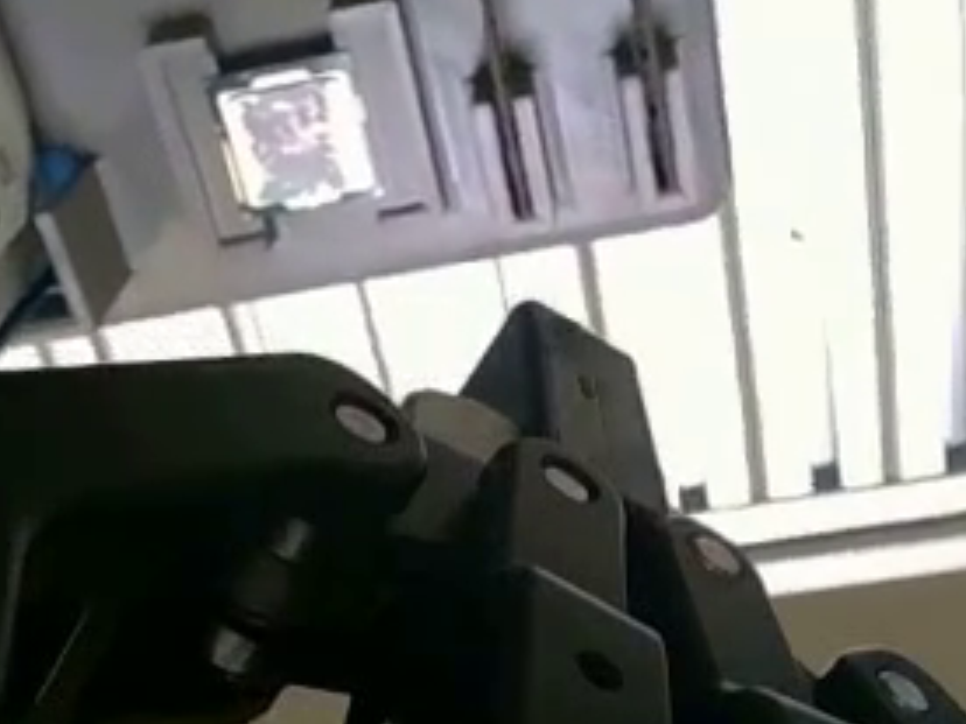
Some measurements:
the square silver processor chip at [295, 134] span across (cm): 3.6
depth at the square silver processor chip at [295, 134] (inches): 13.5
